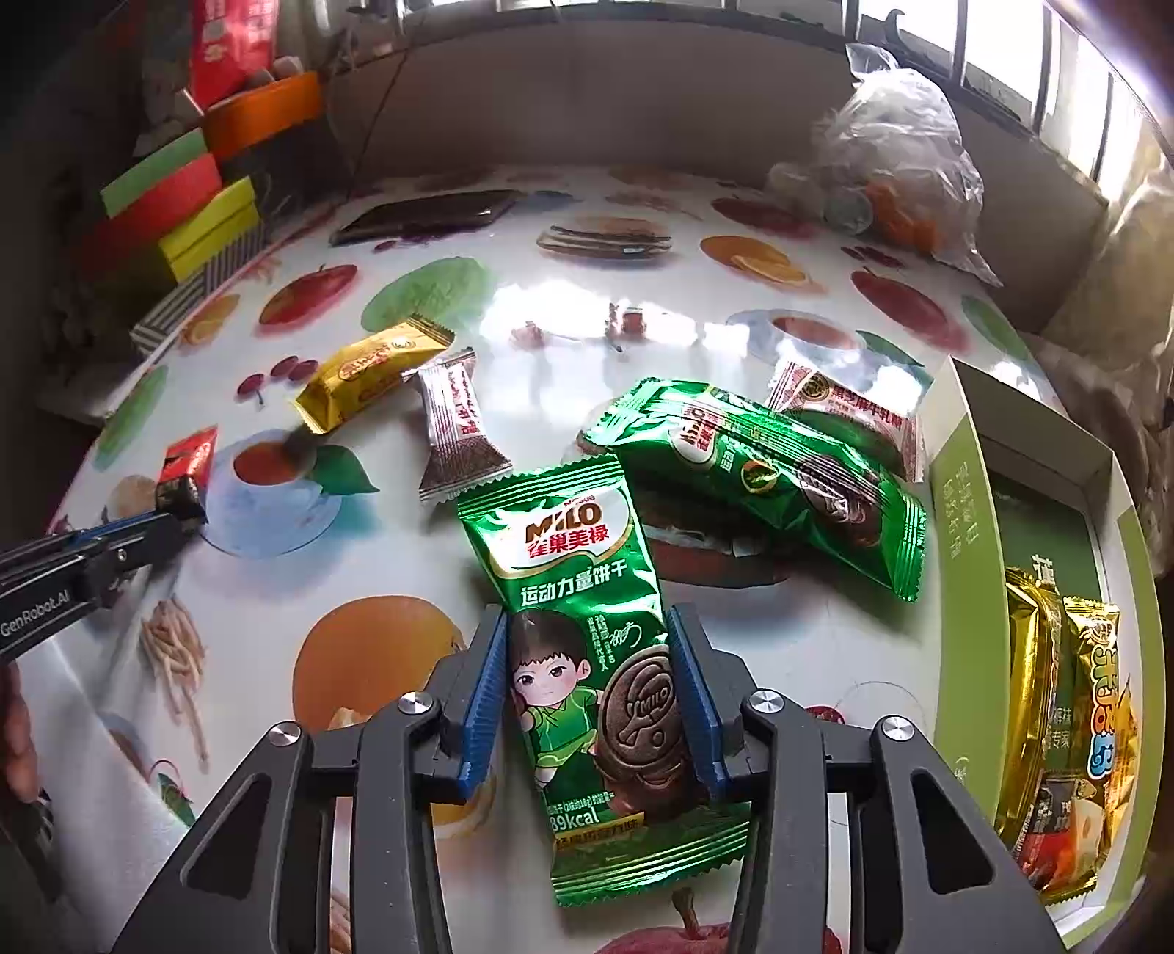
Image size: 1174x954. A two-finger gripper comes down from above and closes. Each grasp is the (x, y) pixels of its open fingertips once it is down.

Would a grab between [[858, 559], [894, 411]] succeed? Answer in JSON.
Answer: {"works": false, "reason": "finger_hits_object"}

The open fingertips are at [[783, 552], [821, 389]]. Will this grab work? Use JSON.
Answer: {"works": true}

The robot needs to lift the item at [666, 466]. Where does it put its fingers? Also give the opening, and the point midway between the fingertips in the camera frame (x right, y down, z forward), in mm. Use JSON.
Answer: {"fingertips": [[739, 389], [781, 563]], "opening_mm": 81, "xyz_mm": [64, -13, 156]}

